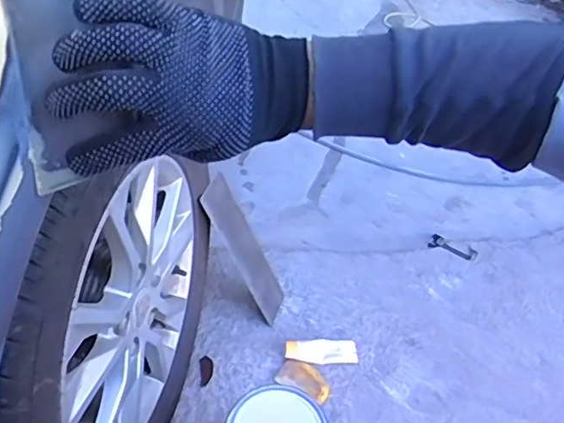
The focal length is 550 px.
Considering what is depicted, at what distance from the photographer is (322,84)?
370 millimetres

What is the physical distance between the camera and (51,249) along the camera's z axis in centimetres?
50.3

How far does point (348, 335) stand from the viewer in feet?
3.68

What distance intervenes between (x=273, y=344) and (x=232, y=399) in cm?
14.5

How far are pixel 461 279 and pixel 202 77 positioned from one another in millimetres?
1020

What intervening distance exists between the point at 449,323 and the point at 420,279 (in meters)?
0.13

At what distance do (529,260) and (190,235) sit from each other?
2.740ft

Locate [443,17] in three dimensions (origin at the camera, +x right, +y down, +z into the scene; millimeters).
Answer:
(633, -758, 2145)

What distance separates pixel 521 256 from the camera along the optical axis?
4.328 feet

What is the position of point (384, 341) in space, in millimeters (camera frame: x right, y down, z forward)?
(208, 263, 1112)

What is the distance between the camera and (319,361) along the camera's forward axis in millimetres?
1060

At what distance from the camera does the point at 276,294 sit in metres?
1.16

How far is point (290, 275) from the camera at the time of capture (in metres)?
1.24

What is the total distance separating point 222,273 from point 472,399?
0.57 meters

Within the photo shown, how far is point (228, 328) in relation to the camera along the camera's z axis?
3.645 ft

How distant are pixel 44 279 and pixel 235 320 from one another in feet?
2.15

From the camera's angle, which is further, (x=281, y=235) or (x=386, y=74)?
(x=281, y=235)

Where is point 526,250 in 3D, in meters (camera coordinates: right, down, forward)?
(0.600, 0.096, 1.346)

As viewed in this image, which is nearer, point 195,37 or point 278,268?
point 195,37

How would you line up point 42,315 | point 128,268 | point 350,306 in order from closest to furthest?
point 42,315, point 128,268, point 350,306

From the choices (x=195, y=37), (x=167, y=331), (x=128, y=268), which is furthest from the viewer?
(x=167, y=331)

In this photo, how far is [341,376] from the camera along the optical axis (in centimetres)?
104.6

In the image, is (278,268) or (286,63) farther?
(278,268)
